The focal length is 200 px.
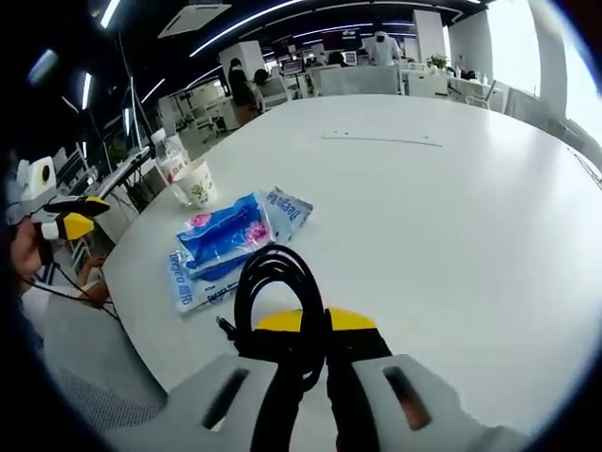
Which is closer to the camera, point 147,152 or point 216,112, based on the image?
point 147,152

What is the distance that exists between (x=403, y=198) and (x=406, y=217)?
4.0cm

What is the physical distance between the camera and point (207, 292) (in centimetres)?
20.4

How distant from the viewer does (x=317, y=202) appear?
28.9cm

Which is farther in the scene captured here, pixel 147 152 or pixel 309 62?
pixel 309 62

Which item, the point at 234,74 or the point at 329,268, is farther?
the point at 234,74

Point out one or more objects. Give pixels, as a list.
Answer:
- coiled black cable (276,294)

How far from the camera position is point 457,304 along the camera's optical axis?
14.0cm

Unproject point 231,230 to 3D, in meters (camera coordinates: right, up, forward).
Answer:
(-0.100, -0.012, 0.240)

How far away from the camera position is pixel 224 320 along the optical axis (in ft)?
0.585

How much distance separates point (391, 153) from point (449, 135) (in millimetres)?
214

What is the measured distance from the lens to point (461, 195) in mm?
236

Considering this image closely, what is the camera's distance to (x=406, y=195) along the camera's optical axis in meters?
0.261

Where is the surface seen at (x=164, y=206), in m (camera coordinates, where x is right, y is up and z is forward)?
(-0.380, 0.037, 0.415)

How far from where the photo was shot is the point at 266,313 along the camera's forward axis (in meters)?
0.183

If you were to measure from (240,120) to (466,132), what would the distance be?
3.931m

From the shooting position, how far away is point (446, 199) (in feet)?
0.782

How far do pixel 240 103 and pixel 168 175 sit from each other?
3532 mm
